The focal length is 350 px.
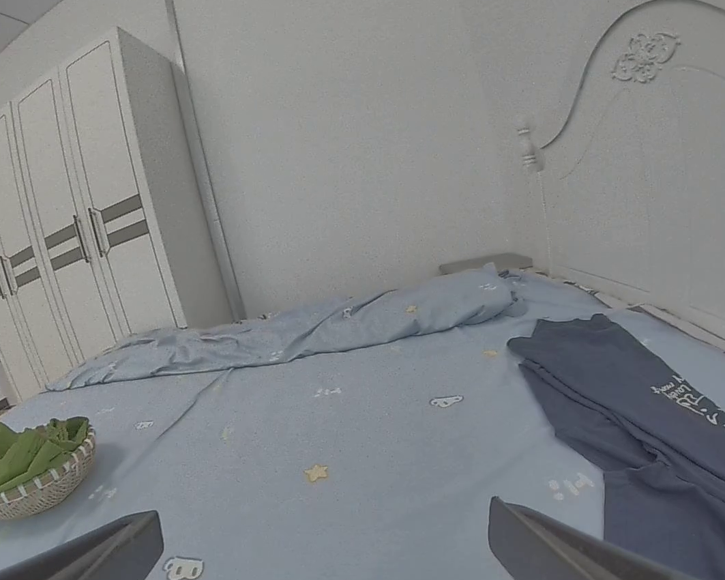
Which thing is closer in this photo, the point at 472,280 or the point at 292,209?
the point at 472,280

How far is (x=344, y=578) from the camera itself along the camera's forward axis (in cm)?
25.3

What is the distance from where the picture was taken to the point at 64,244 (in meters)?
1.43

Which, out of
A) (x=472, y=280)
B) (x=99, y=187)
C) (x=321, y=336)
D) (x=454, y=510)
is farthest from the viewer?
(x=99, y=187)

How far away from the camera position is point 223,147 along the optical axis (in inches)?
71.78

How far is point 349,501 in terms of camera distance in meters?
0.36

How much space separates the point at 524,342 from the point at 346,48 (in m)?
1.76

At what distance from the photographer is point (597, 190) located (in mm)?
877

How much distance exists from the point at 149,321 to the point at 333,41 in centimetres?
171.7

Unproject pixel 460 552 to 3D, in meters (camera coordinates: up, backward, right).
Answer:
(-0.233, -0.266, 0.096)

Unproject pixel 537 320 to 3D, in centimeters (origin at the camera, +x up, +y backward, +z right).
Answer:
(-6.3, -80.4, 41.7)

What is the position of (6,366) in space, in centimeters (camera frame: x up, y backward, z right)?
(-42.8, -159.0, -233.3)

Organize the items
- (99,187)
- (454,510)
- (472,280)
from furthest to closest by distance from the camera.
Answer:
(99,187) > (472,280) > (454,510)

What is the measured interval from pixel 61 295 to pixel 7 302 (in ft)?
1.74

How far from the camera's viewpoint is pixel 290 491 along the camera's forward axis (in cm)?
38.5

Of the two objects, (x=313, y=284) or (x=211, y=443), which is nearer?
(x=211, y=443)

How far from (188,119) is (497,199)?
174.7cm

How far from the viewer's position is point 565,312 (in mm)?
821

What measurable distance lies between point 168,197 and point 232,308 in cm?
73.1

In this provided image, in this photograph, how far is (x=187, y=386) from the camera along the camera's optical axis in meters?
0.81

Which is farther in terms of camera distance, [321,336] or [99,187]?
[99,187]

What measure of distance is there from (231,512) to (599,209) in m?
1.08

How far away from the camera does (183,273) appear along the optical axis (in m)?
1.54
